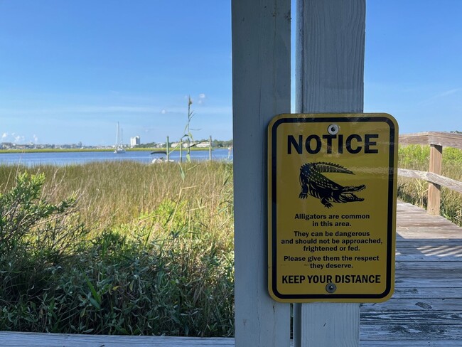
### Give me the depth of the yellow notice sign. (in cm)
57.7

### How far does the yellow notice sign extend at its longest (cm)?
25.4

### Any idea how wide the yellow notice sign is (cm)?
17.3

